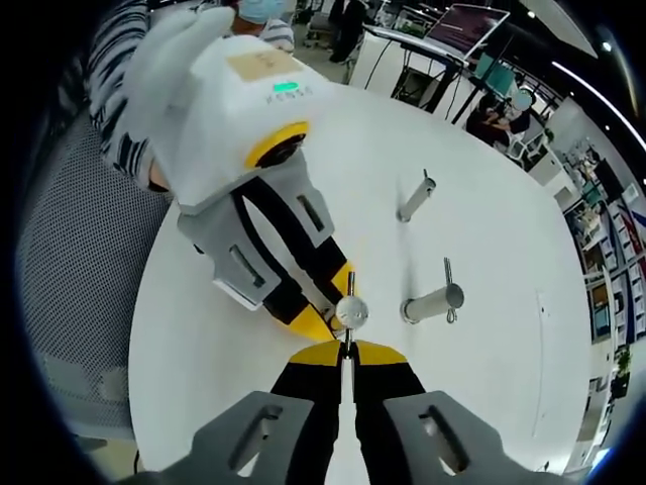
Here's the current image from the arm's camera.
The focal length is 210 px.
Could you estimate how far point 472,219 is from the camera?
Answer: Roughly 273mm from the viewpoint.
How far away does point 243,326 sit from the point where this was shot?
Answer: Depth: 153mm.
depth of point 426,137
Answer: About 349mm.
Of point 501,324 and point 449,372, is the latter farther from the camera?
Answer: No
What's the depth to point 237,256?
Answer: Around 102mm.
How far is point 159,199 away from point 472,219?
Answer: Roughly 431mm.
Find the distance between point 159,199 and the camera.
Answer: It's roughly 192mm from the lens.
